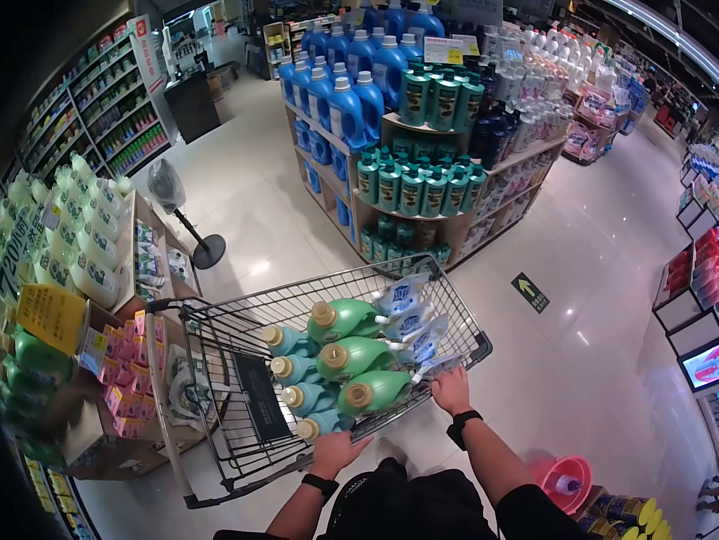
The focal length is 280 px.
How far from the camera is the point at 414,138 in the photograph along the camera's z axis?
994 millimetres

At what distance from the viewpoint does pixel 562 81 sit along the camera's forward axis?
3.332ft

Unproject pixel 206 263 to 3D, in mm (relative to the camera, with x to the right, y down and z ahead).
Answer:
(-1137, -59, 1812)

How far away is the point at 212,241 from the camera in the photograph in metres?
1.86

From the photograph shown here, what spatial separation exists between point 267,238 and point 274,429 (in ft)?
4.92

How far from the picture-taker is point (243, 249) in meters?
1.94

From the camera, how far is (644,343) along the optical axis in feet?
4.04

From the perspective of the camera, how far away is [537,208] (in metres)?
1.89

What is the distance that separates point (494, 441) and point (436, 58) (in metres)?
1.09

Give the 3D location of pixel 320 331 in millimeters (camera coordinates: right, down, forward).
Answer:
(-111, 169, 751)

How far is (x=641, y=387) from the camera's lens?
1055mm

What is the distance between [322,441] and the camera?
0.49 m

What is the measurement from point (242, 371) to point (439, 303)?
2.159 ft

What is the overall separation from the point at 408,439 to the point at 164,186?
192.2 centimetres

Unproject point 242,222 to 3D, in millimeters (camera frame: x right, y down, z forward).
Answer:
(-981, -396, 2125)

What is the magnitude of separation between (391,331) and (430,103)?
31.85 inches

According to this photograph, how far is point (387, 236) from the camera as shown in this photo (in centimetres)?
143.3
